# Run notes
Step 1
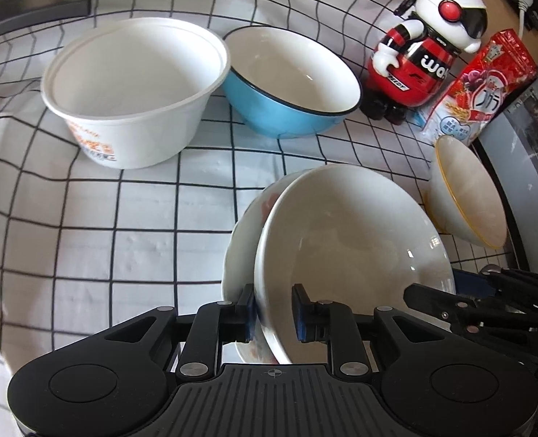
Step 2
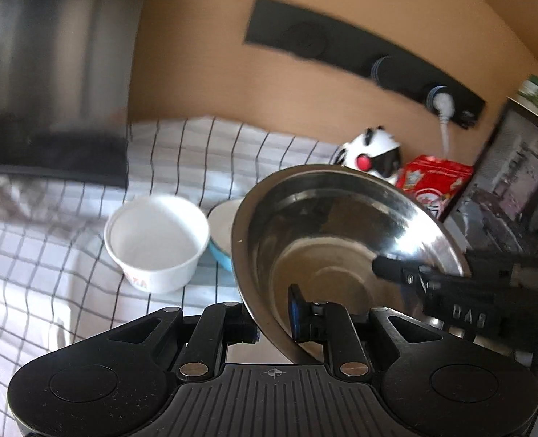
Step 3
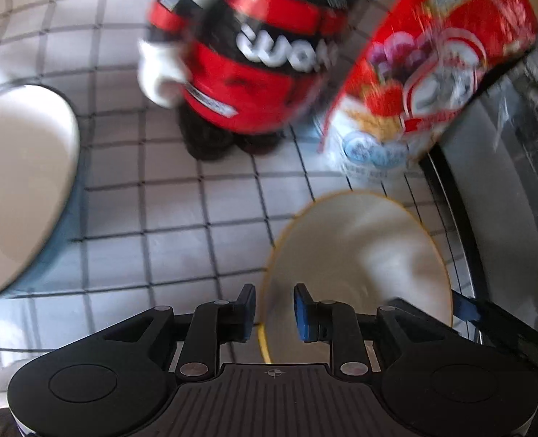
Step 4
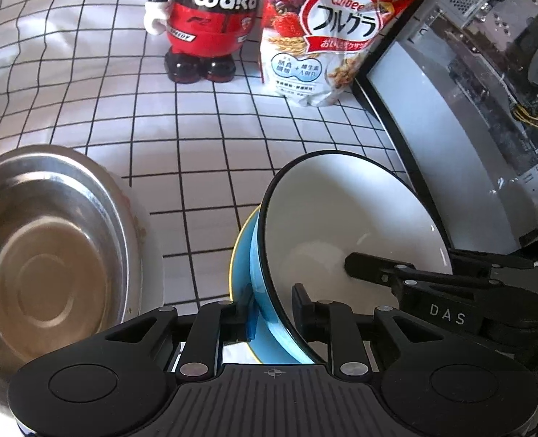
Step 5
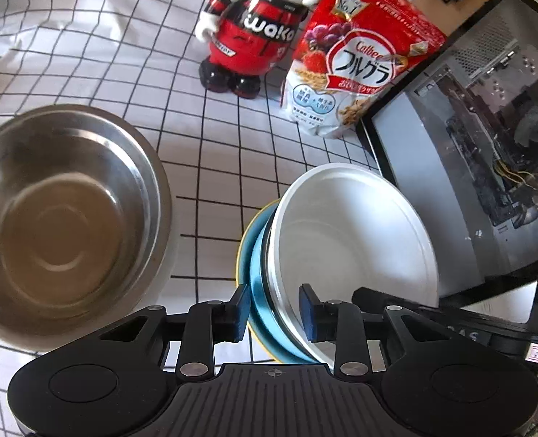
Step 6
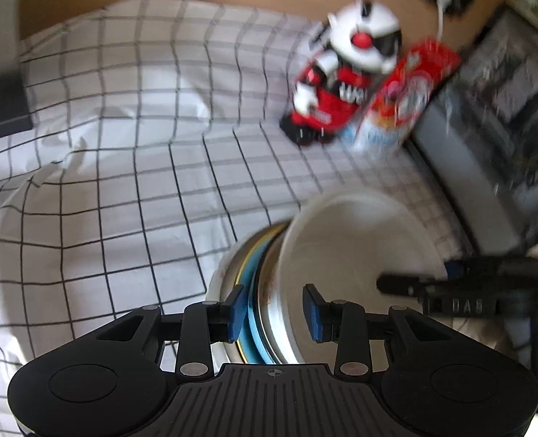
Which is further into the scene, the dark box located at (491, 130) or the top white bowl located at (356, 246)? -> The dark box.
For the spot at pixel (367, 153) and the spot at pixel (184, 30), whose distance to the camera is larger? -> The spot at pixel (367, 153).
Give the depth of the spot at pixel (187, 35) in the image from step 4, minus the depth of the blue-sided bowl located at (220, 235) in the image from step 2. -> -16.9 centimeters.
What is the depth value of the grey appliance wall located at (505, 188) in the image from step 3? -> 21.2 centimeters.
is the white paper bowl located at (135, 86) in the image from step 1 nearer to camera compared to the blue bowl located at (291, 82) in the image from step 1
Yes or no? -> Yes.
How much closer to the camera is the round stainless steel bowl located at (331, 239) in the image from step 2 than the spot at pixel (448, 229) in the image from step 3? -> 11.2 centimeters.
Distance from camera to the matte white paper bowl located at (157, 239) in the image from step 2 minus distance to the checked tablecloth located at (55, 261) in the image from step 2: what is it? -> 12.9 centimeters.
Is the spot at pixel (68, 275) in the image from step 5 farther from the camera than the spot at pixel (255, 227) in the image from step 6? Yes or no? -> No.
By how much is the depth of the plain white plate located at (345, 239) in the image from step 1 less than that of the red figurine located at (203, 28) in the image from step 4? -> 3.0 centimeters.
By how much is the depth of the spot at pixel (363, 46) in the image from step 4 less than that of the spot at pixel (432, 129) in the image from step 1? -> 6.5 centimeters.
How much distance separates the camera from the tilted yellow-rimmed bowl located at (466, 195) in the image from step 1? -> 29.6 centimeters.
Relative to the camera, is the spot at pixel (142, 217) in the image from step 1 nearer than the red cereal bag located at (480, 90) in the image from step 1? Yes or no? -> Yes.
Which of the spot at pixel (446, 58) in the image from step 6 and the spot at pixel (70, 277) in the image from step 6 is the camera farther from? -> The spot at pixel (446, 58) in the image from step 6.
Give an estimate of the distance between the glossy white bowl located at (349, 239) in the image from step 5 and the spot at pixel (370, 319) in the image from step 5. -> 10.7 centimeters.
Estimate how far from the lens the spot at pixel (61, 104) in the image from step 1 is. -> 14.0 centimeters.
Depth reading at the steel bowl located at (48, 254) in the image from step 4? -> 14.9 centimeters.
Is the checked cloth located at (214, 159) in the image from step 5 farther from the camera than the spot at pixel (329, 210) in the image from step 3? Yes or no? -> Yes.
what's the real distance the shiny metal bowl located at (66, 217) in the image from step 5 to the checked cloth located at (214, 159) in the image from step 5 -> 17.1 centimeters.
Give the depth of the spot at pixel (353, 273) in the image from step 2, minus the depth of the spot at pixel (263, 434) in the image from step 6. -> 13.9 centimeters.
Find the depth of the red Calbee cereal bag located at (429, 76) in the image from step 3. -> 13.9 centimeters.
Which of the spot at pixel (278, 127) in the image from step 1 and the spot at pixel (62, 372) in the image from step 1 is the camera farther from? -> The spot at pixel (278, 127) in the image from step 1.
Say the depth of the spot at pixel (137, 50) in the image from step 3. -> 17.2 centimeters.
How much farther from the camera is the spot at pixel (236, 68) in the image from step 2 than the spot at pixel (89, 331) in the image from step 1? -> 23.4 centimeters.
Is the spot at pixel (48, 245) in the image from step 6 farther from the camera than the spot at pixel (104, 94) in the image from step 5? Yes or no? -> No.
